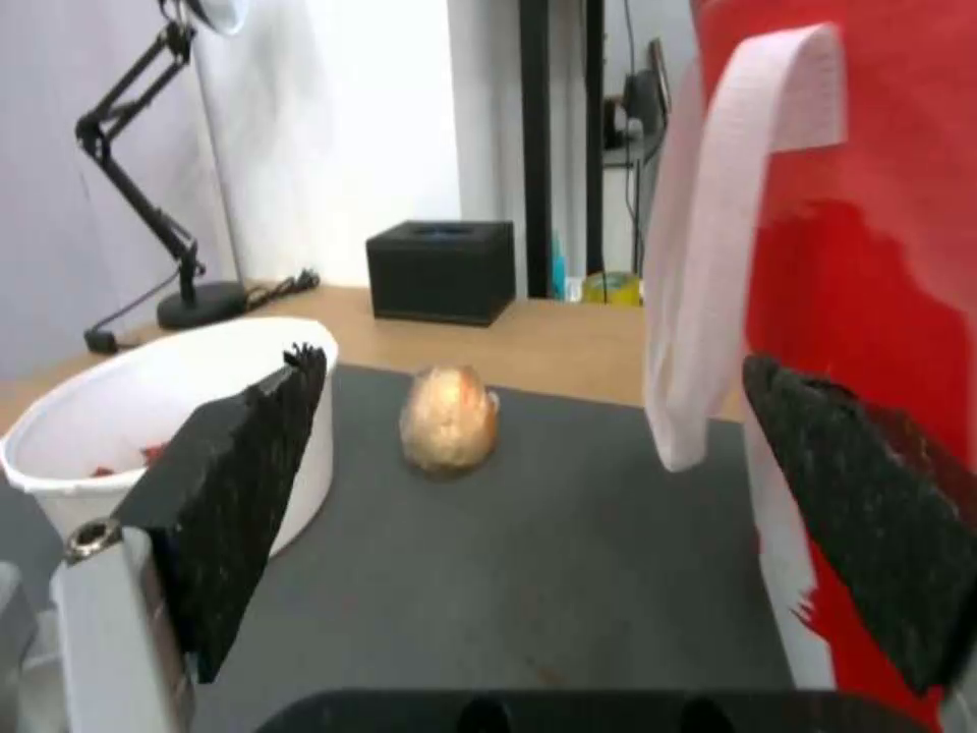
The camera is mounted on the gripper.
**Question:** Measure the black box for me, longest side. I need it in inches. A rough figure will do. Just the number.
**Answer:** 9

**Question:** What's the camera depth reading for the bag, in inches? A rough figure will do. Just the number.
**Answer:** 5

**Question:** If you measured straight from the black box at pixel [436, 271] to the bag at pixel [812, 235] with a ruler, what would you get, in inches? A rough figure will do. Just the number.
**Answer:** 24

